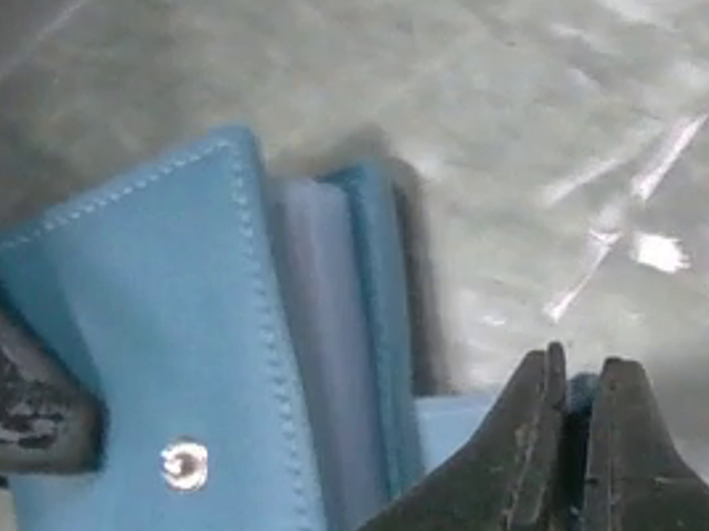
the depth at the surface at <139, 511>, in inches?
Answer:
7.9 in from the camera.
What's the depth of the surface at <497, 479> in this frame, in inches?
Answer:
Close to 3.9 in.
Estimate how far from the lens the surface at <203, 338> is. Give it in inches.
Answer:
About 7.7 in from the camera.
From where the camera sits, does the surface at <489, 205> lie nearer than the surface at <11, 22>? Reply YES or NO.
Answer:
YES
Range to the surface at <558, 3>, in inches?
Answer:
About 7.7 in.
